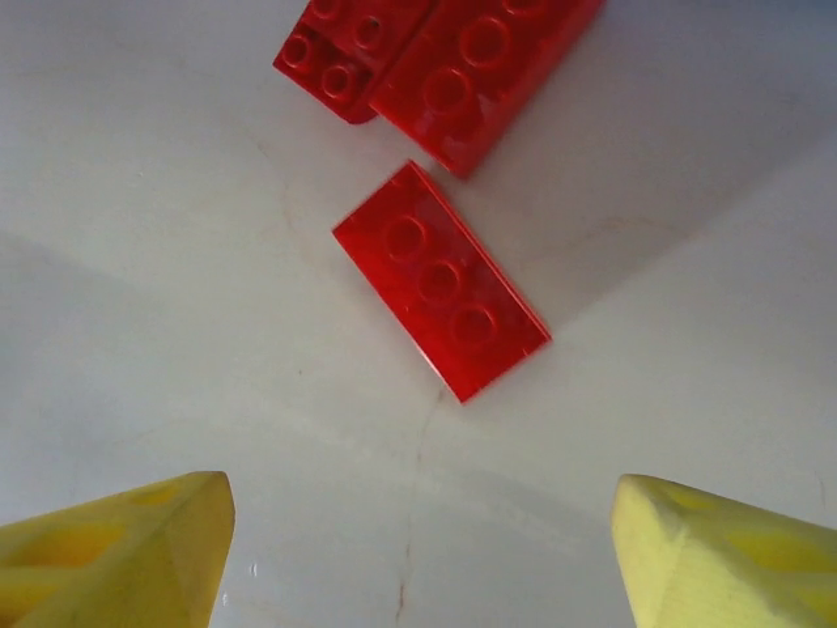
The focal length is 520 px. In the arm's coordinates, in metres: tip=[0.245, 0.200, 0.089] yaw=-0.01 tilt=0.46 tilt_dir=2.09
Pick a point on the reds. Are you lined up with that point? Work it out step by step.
Reds: at (445, 54)
Spot straight below the gripper: (479, 401)
Error right in the image: about -0.007 m
Error up in the image: about 0.100 m
Image right, in the arm's axes = (cos(yaw), sin(yaw)) = (cos(-0.01), sin(-0.01)) = (1.000, -0.010)
Image up, in the arm's axes = (-sin(yaw), cos(yaw)) = (0.010, 1.000)
Move = error right * image right + error up * image up = -0.007 * (1.000, -0.010) + 0.100 * (0.010, 1.000) = (-0.006, 0.100) m
Goal = tip + move = (0.245, 0.200) + (-0.006, 0.100) = (0.239, 0.300) m
Distance to move = sqrt((-0.006)^2 + 0.100^2) = 0.100 m
Lined up (within 0.02 m)? 0.100 >= 0.02, so no
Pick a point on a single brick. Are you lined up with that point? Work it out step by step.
Single brick: at (441, 278)
Spot straight below the gripper: (479, 401)
Error right in the image: about -0.008 m
Error up in the image: about 0.040 m
Image right, in the arm's axes = (cos(yaw), sin(yaw)) = (cos(-0.01), sin(-0.01)) = (1.000, -0.010)
Image up, in the arm's axes = (-sin(yaw), cos(yaw)) = (0.010, 1.000)
Move = error right * image right + error up * image up = -0.008 * (1.000, -0.010) + 0.040 * (0.010, 1.000) = (-0.008, 0.040) m
Goal = tip + move = (0.245, 0.200) + (-0.008, 0.040) = (0.237, 0.240) m
Distance to move = sqrt((-0.008)^2 + 0.040^2) = 0.041 m
Lined up (within 0.02 m)? 0.041 >= 0.02, so no
